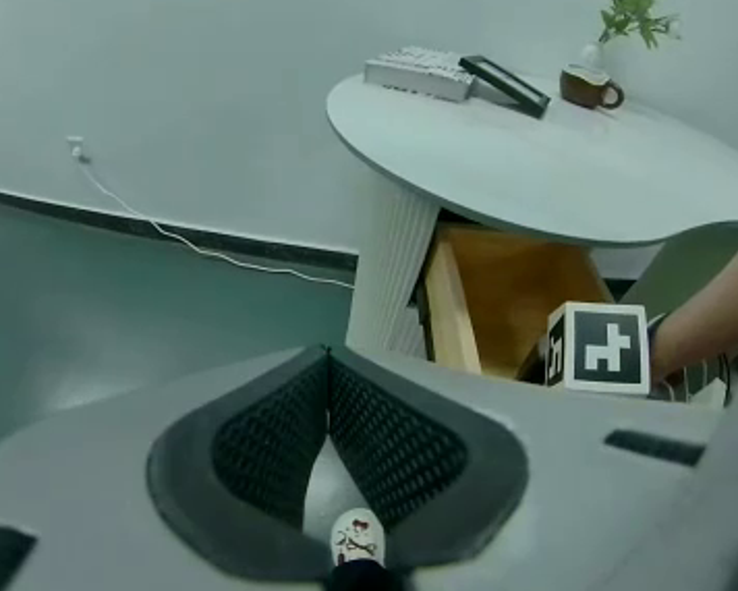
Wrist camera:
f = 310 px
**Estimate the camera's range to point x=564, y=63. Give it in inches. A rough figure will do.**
23 inches.

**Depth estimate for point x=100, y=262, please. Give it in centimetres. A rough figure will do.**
102 centimetres.

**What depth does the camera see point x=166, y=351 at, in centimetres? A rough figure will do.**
90 centimetres.

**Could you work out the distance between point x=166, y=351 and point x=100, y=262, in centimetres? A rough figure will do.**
55 centimetres.

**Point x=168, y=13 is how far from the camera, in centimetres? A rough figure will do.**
47 centimetres.

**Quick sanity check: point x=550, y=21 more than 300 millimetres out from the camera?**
Yes.

